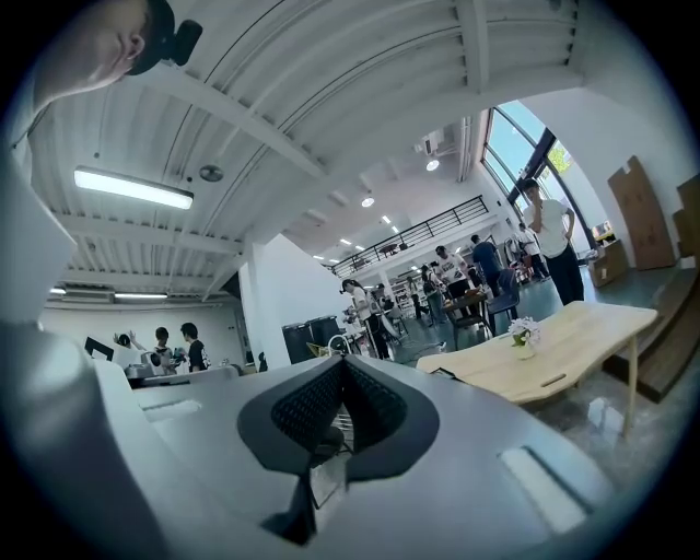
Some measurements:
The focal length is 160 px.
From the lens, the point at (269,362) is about 1.93 m away.
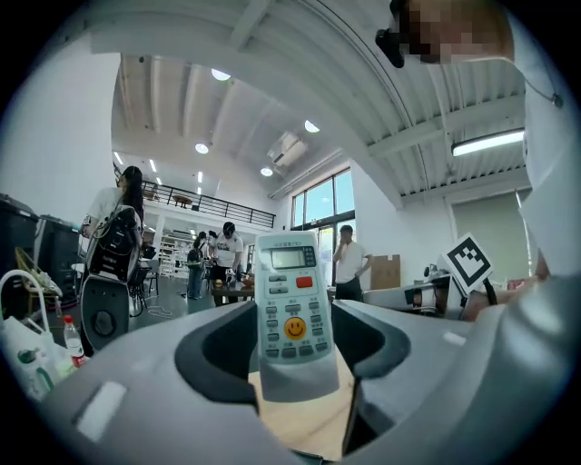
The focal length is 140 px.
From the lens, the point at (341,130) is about 1.25 m away.
